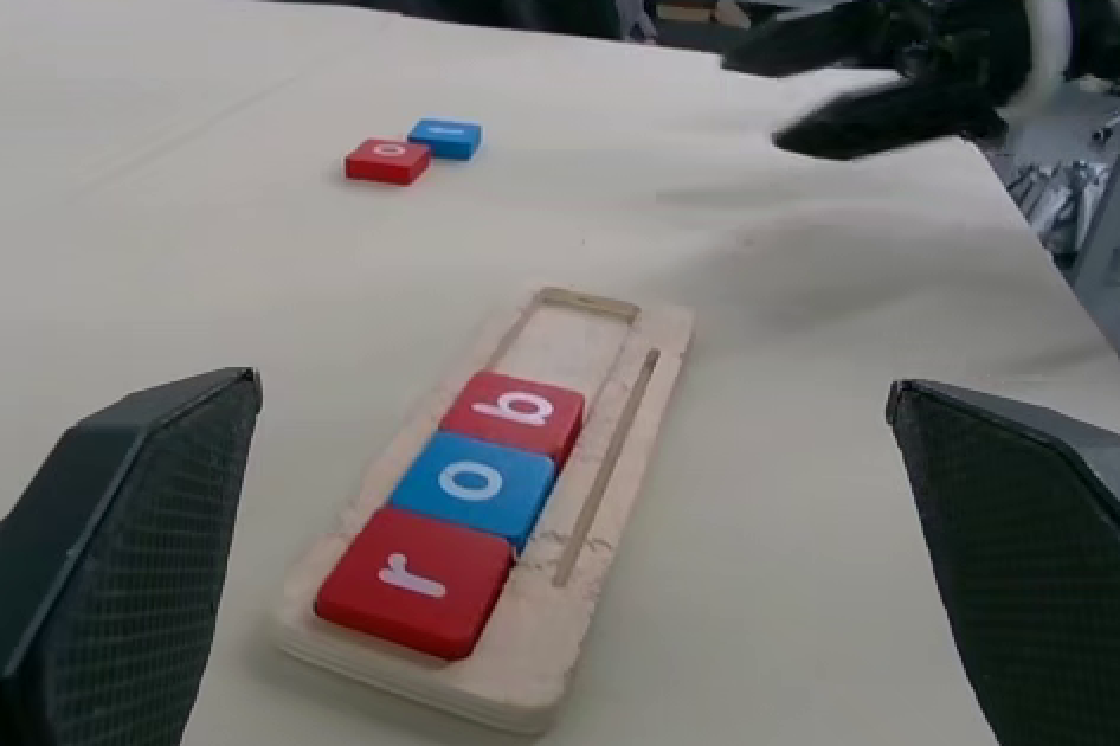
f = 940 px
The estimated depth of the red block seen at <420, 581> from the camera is 18.0 cm.
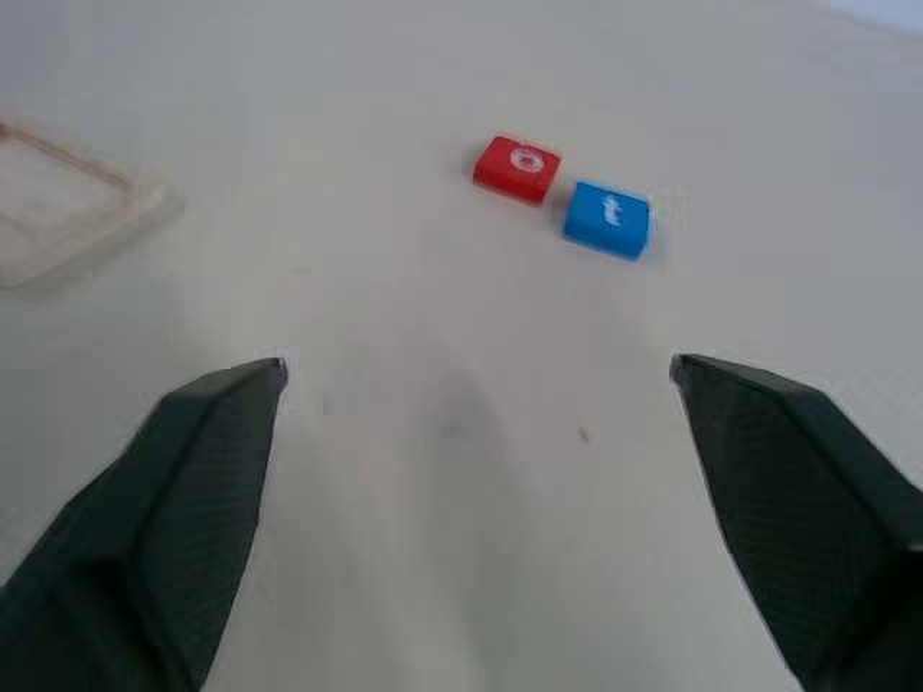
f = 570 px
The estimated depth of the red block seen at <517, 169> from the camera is 25.3 cm.
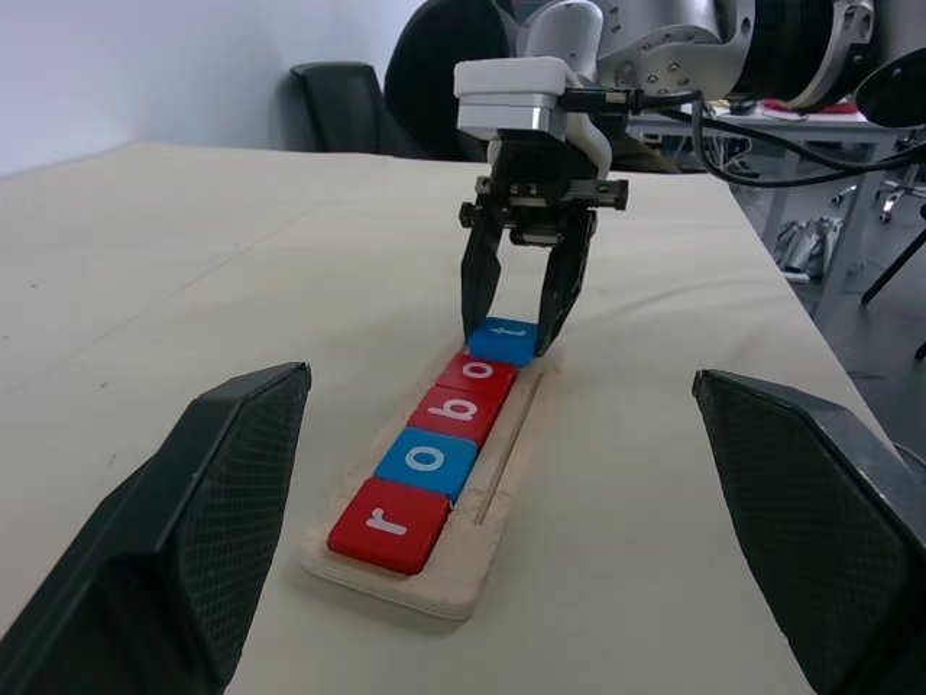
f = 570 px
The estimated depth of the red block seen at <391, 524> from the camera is 18.3 cm.
